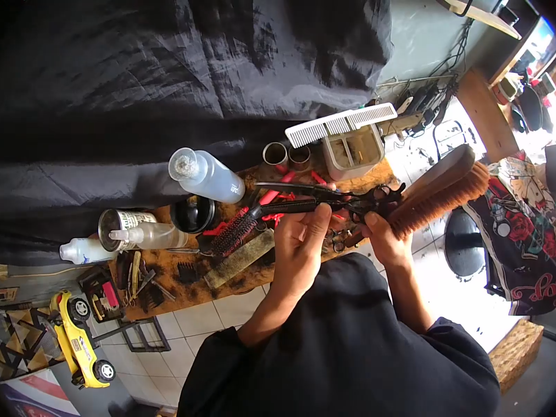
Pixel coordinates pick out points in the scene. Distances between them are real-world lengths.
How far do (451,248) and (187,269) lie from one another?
61.66 inches

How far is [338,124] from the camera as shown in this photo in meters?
0.32

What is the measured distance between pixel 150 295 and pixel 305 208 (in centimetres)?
45.5

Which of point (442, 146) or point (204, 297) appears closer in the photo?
point (204, 297)

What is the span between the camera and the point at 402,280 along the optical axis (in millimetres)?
264

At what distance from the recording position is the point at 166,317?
1359 mm

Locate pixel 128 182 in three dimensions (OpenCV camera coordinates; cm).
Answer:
(-23.0, -4.2, 26.9)

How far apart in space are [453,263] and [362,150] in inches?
53.59

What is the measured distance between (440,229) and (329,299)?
1331 millimetres

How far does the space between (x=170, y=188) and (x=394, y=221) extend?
0.34m

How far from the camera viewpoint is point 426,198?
17.3 centimetres

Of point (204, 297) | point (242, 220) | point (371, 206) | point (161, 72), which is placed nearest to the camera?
point (161, 72)

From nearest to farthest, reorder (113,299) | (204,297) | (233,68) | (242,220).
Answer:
1. (233,68)
2. (242,220)
3. (204,297)
4. (113,299)

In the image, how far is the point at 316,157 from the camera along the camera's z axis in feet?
1.35

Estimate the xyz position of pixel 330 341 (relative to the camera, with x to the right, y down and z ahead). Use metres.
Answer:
(0.064, 0.162, 0.219)

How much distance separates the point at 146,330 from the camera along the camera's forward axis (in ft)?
4.45

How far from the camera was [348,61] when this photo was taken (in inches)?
9.12

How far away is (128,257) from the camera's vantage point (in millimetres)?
437

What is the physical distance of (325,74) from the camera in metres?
0.26

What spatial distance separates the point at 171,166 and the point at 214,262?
0.24 meters

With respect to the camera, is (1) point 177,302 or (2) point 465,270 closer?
(1) point 177,302

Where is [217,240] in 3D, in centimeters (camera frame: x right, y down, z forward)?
(-11.0, 5.7, 37.2)

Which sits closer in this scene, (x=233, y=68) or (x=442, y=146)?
(x=233, y=68)
